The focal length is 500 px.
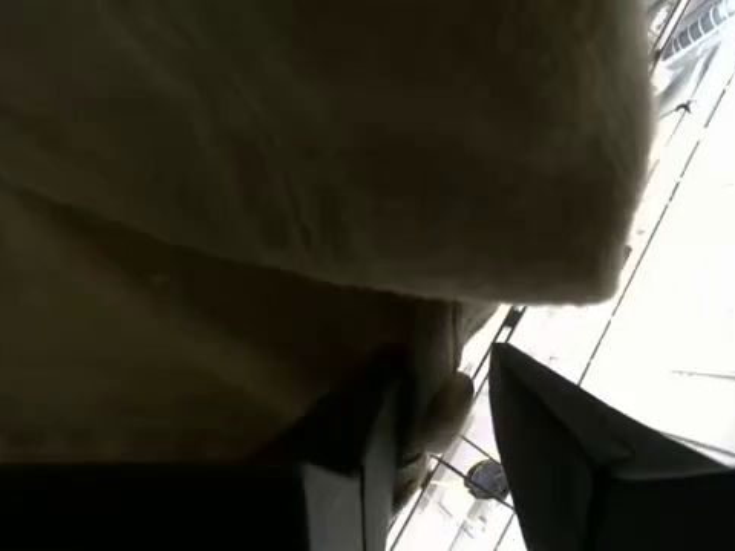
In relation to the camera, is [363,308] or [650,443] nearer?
[650,443]

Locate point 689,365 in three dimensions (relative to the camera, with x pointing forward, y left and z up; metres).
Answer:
(2.833, -1.931, -0.536)

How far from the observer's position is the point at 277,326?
115 millimetres

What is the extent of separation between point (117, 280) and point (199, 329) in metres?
0.022

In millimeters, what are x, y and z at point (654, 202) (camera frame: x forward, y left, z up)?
(3916, -2359, 598)

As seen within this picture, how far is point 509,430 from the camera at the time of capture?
87 mm

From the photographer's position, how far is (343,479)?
0.052 meters

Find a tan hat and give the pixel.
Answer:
(207,138)

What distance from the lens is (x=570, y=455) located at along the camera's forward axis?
6.3 cm

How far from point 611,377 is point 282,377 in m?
3.758

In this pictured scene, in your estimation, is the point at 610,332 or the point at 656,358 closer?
the point at 656,358

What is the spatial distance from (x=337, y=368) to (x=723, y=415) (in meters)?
3.094

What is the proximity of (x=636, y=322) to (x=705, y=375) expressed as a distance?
0.797 m

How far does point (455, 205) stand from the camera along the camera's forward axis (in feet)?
0.305

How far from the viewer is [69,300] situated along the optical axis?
0.116 metres

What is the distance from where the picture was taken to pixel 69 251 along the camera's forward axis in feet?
0.374

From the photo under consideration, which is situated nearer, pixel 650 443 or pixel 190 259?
pixel 650 443

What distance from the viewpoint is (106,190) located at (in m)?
0.108
